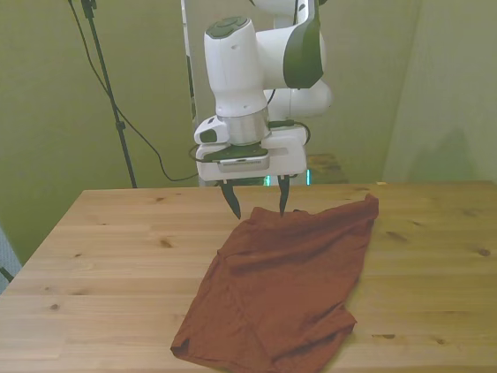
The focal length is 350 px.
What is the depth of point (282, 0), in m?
0.673
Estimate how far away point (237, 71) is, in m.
0.511
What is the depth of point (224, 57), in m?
0.502
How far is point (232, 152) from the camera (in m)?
0.619
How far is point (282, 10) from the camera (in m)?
0.695
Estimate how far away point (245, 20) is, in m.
0.502
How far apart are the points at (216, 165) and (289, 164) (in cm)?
13.1
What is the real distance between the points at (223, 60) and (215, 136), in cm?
12.4
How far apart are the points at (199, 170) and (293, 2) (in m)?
0.361
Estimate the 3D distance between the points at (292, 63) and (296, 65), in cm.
0.7
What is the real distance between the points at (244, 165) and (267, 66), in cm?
16.8
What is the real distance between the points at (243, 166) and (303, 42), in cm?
22.0
